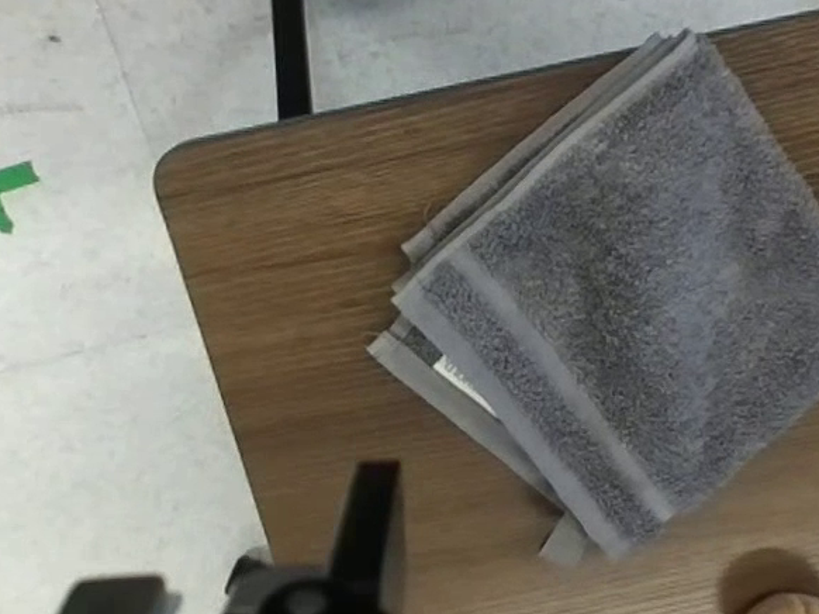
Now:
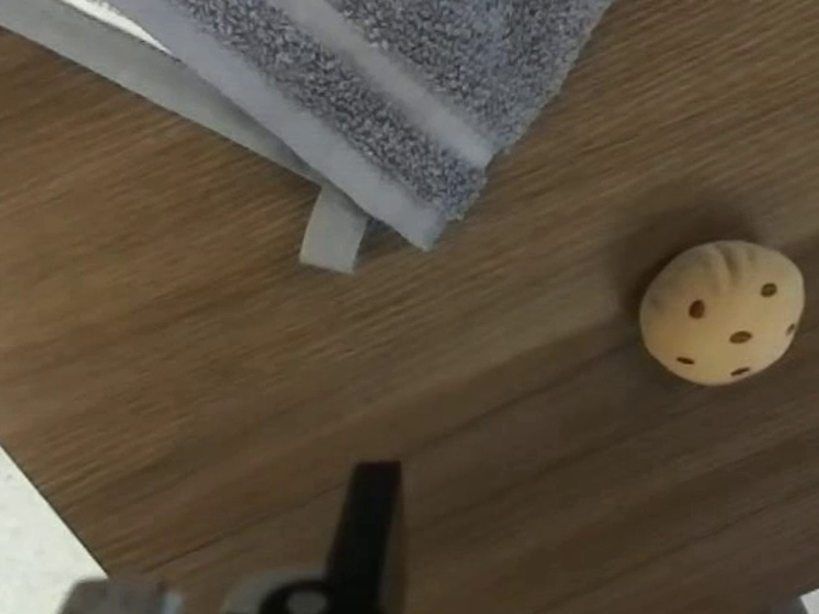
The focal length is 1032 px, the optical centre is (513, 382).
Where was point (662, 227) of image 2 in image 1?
[764, 575]
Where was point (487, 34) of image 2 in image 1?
[692, 452]
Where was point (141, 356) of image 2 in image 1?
[403, 584]
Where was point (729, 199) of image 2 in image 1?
[813, 566]
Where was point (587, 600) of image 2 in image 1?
out of view
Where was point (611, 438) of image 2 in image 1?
out of view
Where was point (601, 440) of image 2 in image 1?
out of view
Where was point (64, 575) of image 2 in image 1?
out of view
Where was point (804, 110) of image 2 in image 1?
out of view
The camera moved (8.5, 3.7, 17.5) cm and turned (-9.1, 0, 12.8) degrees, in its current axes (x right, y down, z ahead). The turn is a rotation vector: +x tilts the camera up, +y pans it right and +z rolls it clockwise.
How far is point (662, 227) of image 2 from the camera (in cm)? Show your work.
In image 1: (764, 575)
Lens distortion: small
With the camera's turn undone = (764, 575) rotated by (9.1, 0, -12.8) degrees = (779, 351)
Parallax in y = 351 - 227 = 124 px
Pixels from centre = 351 - 382 = -31 px
Depth = (focal length * move down - pixels from centre * move ahead) / parallax = (1032 * 3.7 - (-31) * 17.5) / 124 = (3818.4 - (-542.5)) / 124 = 4360.9 / 124 = 35.2 cm
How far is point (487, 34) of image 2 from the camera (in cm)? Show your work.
In image 1: (692, 452)
Lens distortion: small
With the camera's turn undone = (692, 452) rotated by (9.1, 0, -12.8) degrees = (686, 247)
Parallax in y = 247 - 34 = 213 px
Pixels from centre = 247 - 382 = -135 px
Depth = (focal length * move down - pixels from centre * move ahead) / parallax = (1032 * 3.7 - (-135) * 17.5) / 213 = (3818.4 - (-2362.5)) / 213 = 6180.9 / 213 = 29.0 cm
